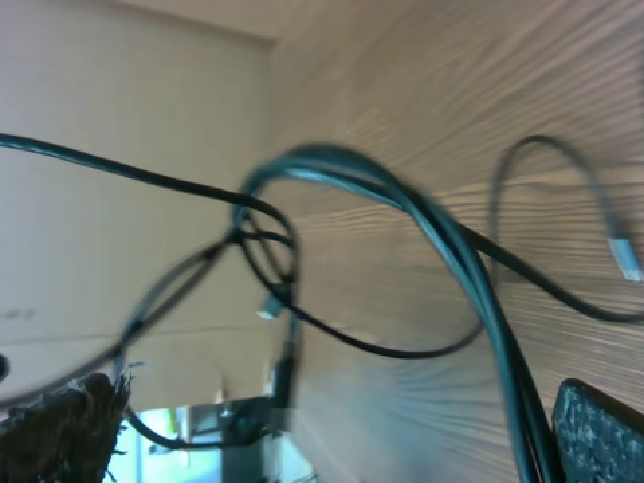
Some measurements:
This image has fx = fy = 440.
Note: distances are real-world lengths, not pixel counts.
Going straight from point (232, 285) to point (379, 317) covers 18.5 inches.
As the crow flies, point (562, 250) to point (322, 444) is 21.0 inches.
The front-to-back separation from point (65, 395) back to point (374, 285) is 17.9 inches.
